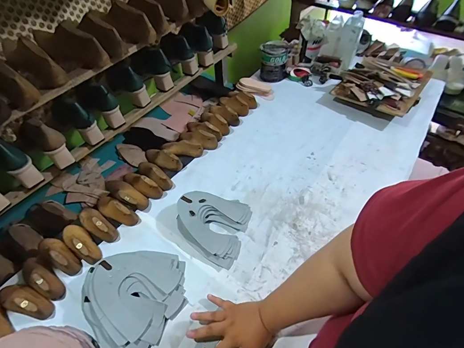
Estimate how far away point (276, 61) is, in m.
1.037
